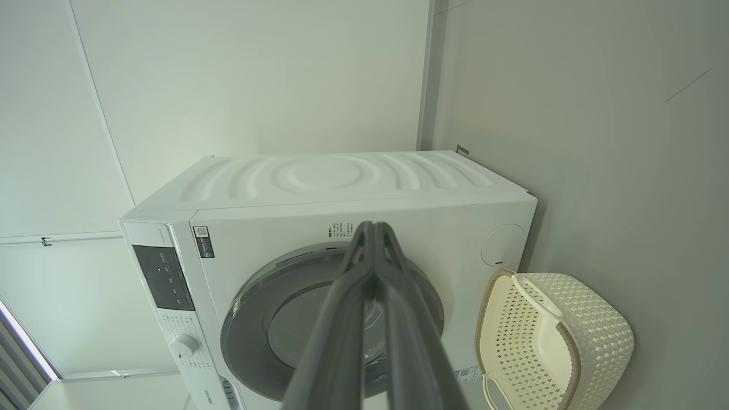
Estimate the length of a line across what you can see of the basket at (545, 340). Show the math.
Physical size ~ 29.2 cm
Endpoints: (476, 340), (633, 340)
Apparent size = 633 - 476 = 157 px
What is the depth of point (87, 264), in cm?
113.7
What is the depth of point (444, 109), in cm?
97.3
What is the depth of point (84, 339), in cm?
128.4
